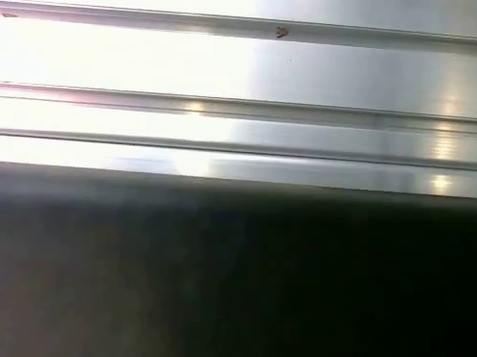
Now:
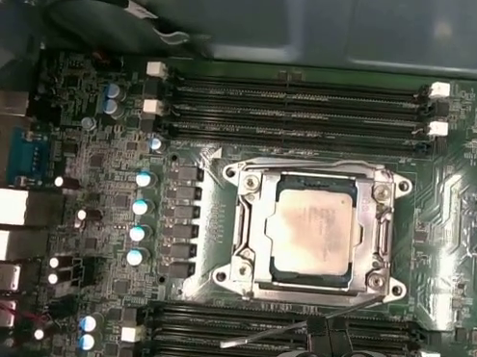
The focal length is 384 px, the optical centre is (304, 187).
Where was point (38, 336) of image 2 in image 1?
out of view
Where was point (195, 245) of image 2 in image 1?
out of view
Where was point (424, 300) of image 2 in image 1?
out of view
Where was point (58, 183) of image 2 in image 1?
out of view
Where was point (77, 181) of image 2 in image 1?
out of view
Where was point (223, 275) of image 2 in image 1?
out of view
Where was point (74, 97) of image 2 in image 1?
out of view
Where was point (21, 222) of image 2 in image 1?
out of view
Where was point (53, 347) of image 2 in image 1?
out of view
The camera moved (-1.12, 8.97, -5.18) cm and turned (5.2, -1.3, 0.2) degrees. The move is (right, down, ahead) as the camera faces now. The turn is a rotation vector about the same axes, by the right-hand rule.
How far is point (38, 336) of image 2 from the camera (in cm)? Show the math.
In image 1: out of view, so can't triangulate
Estimated depth ≈ 19.0 cm
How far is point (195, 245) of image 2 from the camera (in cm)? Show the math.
In image 1: out of view, so can't triangulate
Estimated depth ≈ 20.5 cm
